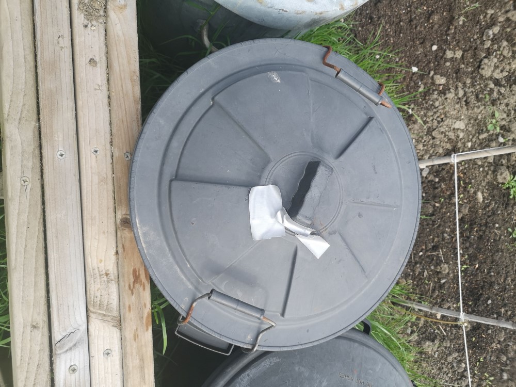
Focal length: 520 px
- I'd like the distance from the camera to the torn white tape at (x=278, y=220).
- 77.4 centimetres
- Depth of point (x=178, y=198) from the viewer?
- 78.1 centimetres
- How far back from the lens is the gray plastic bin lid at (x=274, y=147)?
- 79.5 centimetres
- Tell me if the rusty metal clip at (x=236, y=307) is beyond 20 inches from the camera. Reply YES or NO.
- YES
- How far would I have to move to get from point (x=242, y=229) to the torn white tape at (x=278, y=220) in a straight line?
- 5.5 centimetres
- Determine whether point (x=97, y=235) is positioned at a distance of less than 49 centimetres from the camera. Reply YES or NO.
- NO
